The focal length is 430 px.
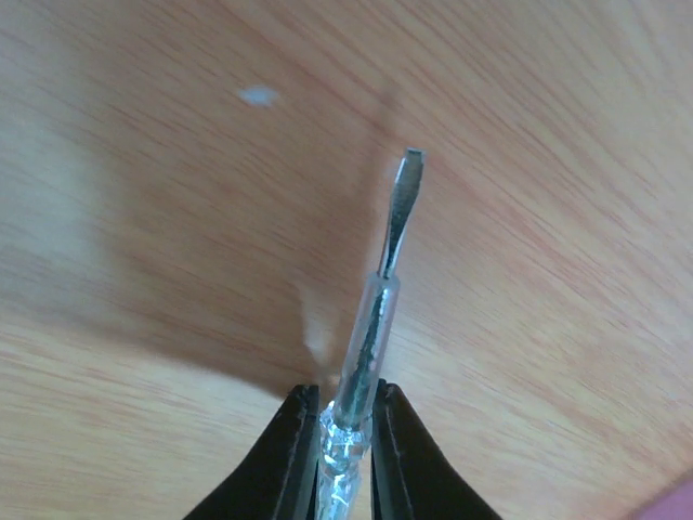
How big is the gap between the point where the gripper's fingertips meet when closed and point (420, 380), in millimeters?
22

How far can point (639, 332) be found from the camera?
0.117m

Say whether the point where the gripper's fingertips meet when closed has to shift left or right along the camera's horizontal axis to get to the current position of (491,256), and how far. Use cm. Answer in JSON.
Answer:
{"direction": "right", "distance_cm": 3.1}

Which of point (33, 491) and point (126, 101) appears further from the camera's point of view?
point (33, 491)

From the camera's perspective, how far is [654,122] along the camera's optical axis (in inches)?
3.22

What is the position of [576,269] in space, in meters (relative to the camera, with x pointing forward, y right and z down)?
(0.098, 0.054, 0.003)

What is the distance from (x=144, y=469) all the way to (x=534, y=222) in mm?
107

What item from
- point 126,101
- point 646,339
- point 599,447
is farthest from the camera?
point 599,447

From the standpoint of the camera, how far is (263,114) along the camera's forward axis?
0.214 ft

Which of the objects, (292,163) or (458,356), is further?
(458,356)

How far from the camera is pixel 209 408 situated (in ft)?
0.315

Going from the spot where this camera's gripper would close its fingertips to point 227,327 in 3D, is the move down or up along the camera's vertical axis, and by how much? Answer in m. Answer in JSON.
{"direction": "up", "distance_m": 0.020}

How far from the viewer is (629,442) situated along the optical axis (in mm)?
150

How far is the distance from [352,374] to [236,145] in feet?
0.171

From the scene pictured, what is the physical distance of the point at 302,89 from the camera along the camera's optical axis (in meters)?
0.065

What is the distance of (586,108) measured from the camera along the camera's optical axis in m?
0.077

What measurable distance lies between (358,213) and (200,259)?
0.098ft

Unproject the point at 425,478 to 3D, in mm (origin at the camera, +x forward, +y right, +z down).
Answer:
(55, 11, 29)

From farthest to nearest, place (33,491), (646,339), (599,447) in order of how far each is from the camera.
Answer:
(599,447) → (646,339) → (33,491)

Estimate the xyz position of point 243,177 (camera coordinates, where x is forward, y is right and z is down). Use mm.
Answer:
(70, -16, -13)

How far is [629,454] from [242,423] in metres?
0.145

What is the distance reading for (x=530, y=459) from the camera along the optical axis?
141 mm

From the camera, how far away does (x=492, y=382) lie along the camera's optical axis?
11.4 centimetres

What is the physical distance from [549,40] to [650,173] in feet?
0.133

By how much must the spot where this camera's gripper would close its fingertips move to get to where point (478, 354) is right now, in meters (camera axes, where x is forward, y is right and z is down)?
(0.011, 0.033, -0.009)

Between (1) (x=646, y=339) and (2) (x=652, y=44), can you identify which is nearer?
(2) (x=652, y=44)

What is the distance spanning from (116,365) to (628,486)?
19.7cm
